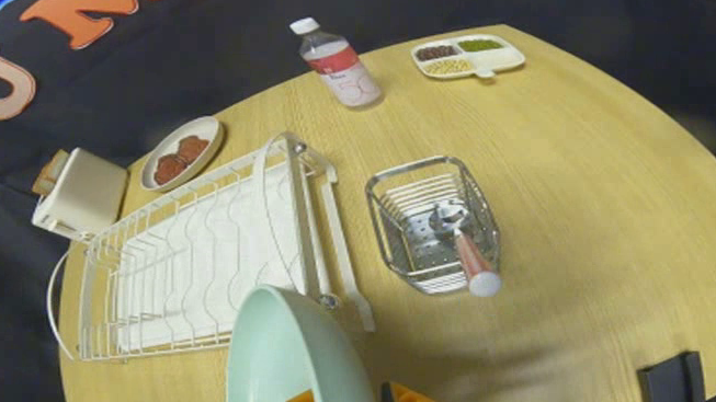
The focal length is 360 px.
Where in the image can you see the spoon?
[464, 242]

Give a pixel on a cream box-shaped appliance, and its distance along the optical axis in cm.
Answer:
(83, 193), 55.4 cm

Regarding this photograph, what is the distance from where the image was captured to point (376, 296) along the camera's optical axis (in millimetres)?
334

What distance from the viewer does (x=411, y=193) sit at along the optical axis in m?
0.356

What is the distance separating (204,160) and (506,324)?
510mm

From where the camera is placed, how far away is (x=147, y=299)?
1.491ft

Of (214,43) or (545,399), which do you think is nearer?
(545,399)

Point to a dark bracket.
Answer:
(672, 388)

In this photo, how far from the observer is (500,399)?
0.236 metres

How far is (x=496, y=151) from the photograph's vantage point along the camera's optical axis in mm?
379

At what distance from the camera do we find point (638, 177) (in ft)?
0.967

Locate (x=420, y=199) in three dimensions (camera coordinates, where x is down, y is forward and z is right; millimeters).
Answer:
(-2, 356, 62)

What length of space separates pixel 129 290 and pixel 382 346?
0.433m

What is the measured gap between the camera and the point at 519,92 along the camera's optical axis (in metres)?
0.412

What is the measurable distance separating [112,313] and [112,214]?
241mm

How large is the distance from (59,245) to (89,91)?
0.611m

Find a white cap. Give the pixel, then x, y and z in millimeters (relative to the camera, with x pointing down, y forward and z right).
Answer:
(305, 27), at (-239, 377, -58)

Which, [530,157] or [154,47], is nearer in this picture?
[530,157]

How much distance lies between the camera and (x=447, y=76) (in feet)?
1.505

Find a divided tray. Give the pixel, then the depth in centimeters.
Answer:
(469, 58), 45.6 centimeters

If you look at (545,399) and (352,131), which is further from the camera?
(352,131)

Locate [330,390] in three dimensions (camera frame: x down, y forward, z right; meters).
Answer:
(0.073, 0.105, -0.009)
